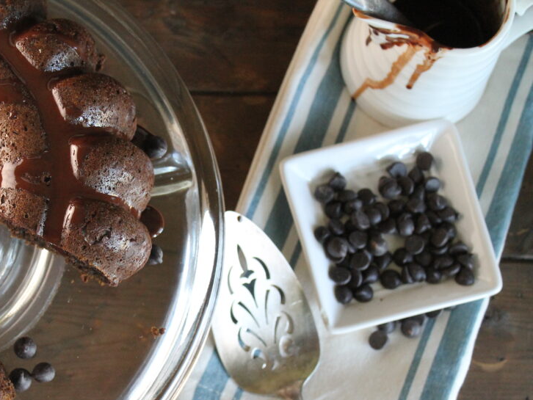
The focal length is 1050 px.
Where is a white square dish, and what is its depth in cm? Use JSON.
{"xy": [367, 176], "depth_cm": 62.4}
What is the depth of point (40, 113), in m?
0.52
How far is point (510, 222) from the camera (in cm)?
63.4
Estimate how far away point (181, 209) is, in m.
0.57
